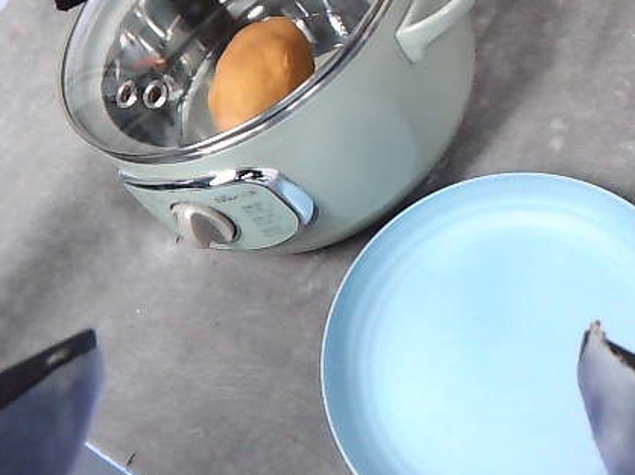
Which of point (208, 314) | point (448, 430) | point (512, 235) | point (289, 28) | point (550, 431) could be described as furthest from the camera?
point (208, 314)

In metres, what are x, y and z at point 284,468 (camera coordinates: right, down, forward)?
(-0.019, 0.134, 0.403)

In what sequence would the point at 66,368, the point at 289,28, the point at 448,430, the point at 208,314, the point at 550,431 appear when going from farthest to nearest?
the point at 208,314 > the point at 289,28 > the point at 448,430 > the point at 550,431 > the point at 66,368

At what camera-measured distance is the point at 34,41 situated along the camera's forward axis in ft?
2.530

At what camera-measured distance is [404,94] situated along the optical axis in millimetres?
367

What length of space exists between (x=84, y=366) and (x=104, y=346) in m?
0.412

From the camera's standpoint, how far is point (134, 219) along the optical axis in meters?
0.560

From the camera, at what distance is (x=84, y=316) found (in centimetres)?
53.6

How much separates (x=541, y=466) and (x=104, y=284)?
0.352 meters

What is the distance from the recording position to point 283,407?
0.421m

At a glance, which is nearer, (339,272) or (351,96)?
(351,96)

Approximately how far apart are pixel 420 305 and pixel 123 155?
189 millimetres

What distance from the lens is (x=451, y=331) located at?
38.6cm

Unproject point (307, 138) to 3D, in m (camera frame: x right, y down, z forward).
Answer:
(-0.005, -0.051, 0.351)

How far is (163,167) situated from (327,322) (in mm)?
130

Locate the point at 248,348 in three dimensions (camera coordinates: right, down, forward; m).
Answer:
(-0.045, 0.073, 0.452)

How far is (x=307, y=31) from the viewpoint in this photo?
19.72 inches

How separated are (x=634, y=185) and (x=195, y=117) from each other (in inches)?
11.47

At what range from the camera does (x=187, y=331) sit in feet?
1.581

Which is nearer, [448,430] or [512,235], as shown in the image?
[448,430]

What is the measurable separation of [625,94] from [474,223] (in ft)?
0.394

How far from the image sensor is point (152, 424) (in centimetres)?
46.1

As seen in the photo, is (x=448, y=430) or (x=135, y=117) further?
(x=135, y=117)
